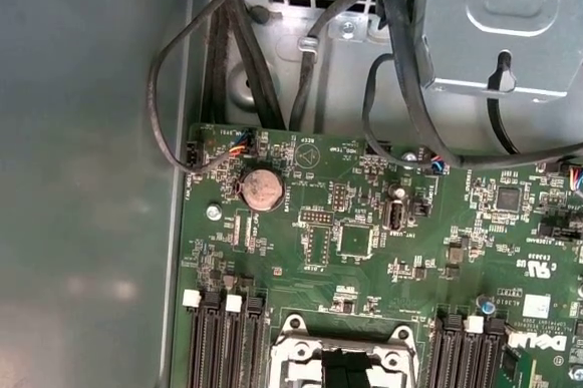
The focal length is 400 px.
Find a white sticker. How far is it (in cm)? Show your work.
Position in the image: (536, 305)
Edges: (524, 304), (549, 308)
Size in the image = sqrt((549 - 524)**2 + (308 - 304)**2) = 25 px
True size ~ 1.3 cm
Distance from the camera = focal length * true size / size in the image = 400 * 1.3 / 25 = 20.8 cm
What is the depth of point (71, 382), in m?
0.126
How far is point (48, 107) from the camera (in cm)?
10.4
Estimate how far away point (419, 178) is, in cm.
19.8
